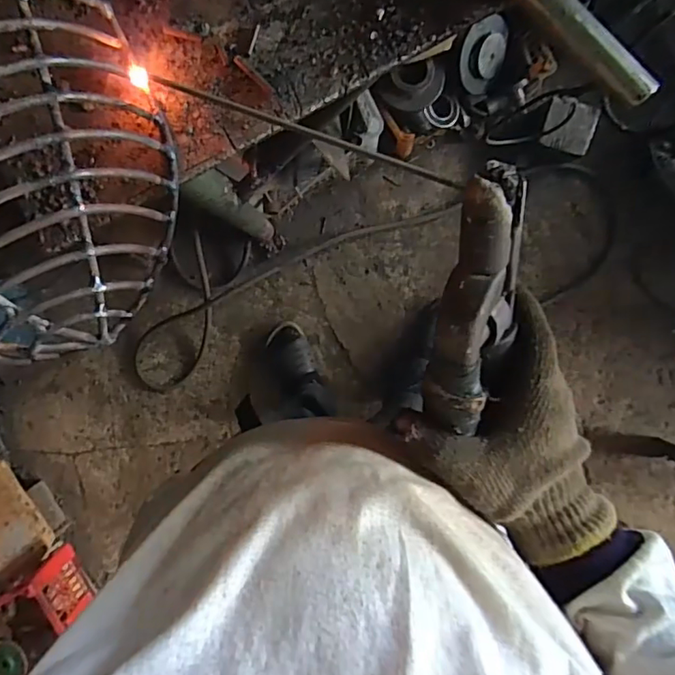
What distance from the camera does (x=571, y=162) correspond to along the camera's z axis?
1.18 metres

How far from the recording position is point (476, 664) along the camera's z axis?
0.25 m

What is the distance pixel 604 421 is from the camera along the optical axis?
1286 millimetres

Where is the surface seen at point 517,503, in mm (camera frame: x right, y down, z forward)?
(105, 96, 341)

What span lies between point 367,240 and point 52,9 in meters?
0.93

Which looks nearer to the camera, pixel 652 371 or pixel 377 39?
pixel 377 39

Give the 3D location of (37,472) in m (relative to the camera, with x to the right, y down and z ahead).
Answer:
(-0.722, 0.319, 1.299)

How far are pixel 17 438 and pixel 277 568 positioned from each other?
1276mm

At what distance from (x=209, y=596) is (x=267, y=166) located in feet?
1.77

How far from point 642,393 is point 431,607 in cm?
118.6

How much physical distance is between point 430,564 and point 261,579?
0.08 m

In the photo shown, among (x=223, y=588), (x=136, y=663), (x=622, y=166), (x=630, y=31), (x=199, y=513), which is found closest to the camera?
(x=136, y=663)

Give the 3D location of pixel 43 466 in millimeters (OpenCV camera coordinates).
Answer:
(-709, 306, 1302)

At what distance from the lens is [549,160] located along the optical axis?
1.20 metres

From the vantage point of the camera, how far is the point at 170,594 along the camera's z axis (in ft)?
0.88

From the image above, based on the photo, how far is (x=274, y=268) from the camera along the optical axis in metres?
1.23

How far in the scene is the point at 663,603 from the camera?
332mm

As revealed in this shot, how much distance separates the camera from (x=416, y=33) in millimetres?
331

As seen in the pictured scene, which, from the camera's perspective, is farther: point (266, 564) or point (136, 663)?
point (266, 564)

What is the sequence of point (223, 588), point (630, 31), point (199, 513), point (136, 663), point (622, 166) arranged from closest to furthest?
point (136, 663)
point (223, 588)
point (199, 513)
point (630, 31)
point (622, 166)

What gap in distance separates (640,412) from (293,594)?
1.24 m

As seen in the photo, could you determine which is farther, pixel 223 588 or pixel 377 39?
pixel 377 39

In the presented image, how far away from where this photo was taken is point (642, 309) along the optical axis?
1.22 meters
